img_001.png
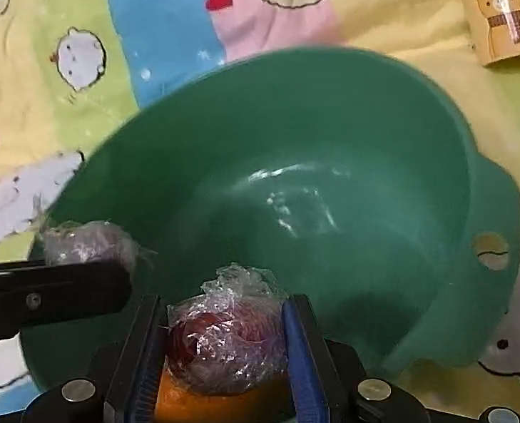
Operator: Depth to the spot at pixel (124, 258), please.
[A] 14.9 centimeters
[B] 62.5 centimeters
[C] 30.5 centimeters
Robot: A
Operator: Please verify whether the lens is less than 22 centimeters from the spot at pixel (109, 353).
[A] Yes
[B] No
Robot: A
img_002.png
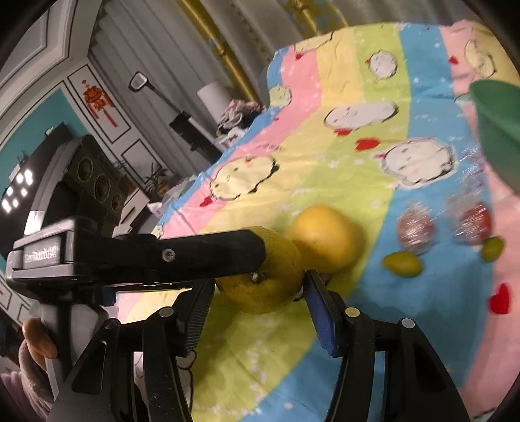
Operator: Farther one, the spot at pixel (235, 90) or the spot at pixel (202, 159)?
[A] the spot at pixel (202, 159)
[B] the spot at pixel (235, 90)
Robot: A
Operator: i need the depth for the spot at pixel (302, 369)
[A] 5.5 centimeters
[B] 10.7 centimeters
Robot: B
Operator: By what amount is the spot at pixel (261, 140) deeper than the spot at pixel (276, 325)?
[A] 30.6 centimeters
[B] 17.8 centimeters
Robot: A
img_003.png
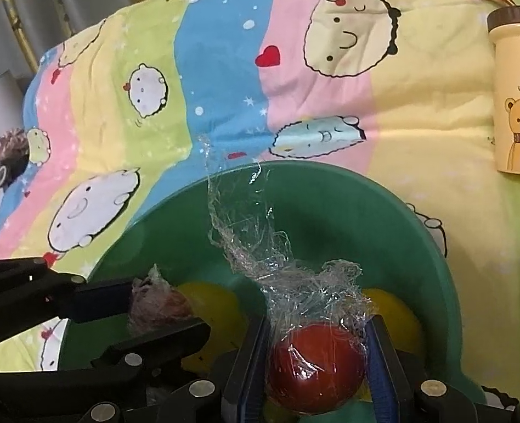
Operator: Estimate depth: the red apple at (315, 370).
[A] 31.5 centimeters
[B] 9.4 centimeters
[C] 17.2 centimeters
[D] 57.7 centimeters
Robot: B
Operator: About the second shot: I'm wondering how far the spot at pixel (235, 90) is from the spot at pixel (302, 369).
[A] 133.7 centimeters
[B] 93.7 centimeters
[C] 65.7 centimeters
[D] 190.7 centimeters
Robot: A
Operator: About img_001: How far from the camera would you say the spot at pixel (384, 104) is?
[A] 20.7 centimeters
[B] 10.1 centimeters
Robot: A
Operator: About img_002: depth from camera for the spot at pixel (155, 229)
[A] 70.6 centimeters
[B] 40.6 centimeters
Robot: B
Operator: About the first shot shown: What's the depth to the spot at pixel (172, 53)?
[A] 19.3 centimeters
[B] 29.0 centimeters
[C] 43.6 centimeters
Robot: C
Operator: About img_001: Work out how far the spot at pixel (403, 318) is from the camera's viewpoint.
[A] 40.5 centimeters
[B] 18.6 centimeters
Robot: B
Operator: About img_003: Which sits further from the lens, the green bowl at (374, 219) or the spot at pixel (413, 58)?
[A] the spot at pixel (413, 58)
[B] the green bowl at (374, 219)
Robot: A
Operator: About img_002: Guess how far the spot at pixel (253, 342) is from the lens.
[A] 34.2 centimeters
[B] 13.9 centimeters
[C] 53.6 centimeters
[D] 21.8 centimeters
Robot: B
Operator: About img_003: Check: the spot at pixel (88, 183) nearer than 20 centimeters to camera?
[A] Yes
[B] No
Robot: B
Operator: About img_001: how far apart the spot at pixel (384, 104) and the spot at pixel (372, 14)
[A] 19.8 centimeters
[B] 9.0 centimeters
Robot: A
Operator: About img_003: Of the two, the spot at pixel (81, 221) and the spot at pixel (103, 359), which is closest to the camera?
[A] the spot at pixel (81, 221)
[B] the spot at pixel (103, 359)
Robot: B
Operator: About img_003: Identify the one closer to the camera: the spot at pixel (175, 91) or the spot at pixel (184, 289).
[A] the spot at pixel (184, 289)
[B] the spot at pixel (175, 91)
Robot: A
